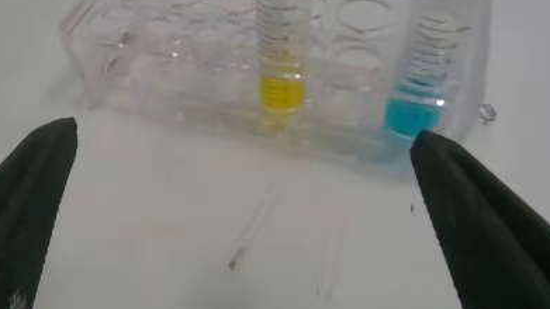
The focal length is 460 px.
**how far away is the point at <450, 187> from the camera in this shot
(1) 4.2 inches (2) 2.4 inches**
1

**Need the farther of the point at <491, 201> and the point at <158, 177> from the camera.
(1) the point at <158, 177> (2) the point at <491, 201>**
1

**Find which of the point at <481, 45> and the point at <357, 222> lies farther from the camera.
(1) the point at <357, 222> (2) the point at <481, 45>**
2

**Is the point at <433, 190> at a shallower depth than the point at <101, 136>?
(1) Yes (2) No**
1

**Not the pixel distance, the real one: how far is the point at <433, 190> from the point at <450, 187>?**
0.3 inches

